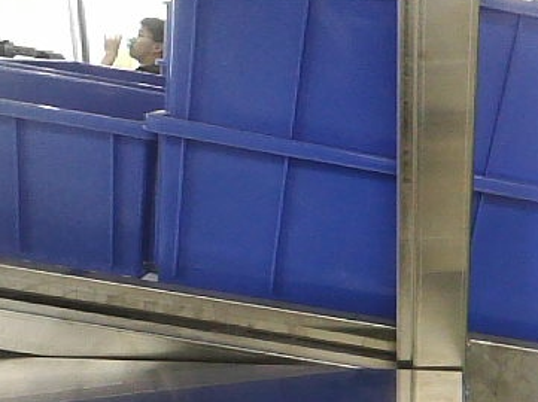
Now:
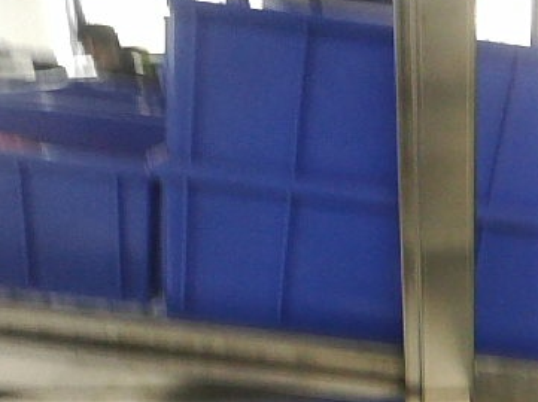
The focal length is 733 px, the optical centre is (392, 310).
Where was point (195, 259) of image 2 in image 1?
[189, 225]
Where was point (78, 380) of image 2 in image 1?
[63, 339]
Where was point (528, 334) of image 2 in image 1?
[523, 313]
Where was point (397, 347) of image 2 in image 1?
[389, 320]
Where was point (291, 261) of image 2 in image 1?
[286, 229]
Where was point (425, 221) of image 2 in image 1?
[424, 183]
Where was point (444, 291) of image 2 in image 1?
[441, 256]
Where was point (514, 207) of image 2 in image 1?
[513, 181]
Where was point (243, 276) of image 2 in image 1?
[237, 244]
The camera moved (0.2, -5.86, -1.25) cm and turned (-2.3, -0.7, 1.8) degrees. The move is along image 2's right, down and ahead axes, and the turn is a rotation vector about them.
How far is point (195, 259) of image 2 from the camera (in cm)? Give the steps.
In image 1: (189, 225)
Lens distortion: small
With the camera's turn undone = (189, 225) rotated by (2.3, 0.7, -1.8) degrees = (195, 202)
Shift in y = 202 − 259 = -57 px
Pixels from centre = 202 − 310 = -108 px
Depth = (focal length × move down − pixels from centre × move ahead) ÷ shift = (733 × (-5.86) − (-108) × (-1.25)) ÷ (-57) = (-4295.38 − 135) ÷ (-57) = -4430.38 ÷ (-57) = 77.7 cm
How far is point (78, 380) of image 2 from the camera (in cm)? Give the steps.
In image 1: (63, 339)
Lens distortion: small
With the camera's turn undone = (63, 339) rotated by (2.3, 0.7, -1.8) degrees = (75, 320)
Shift in y = 320 − 380 = -60 px
Pixels from centre = 320 − 310 = 10 px
Depth = (focal length × move down − pixels from centre × move ahead) ÷ shift = (733 × (-5.86) − 10 × (-1.25)) ÷ (-60) = (-4295.38 − (-12.5)) ÷ (-60) = -4282.88 ÷ (-60) = 71.4 cm
